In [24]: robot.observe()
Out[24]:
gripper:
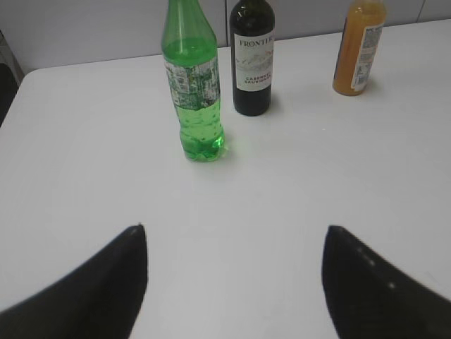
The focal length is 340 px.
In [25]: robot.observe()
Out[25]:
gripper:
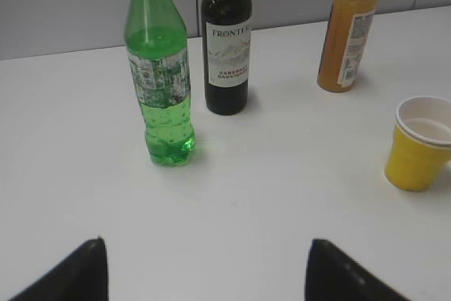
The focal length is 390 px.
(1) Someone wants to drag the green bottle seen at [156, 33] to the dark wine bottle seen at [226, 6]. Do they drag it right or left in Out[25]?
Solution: right
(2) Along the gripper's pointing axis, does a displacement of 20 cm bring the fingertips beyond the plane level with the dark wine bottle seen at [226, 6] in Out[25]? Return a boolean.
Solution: false
